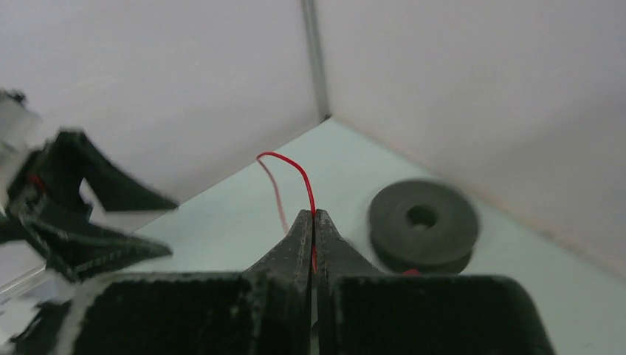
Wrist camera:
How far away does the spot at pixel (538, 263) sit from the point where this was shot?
56 centimeters
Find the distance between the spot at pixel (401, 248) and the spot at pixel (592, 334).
30 centimeters
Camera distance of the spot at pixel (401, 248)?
55 centimeters
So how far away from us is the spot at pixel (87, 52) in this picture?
59 centimeters
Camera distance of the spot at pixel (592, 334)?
47 centimeters
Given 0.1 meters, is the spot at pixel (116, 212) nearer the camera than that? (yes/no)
no
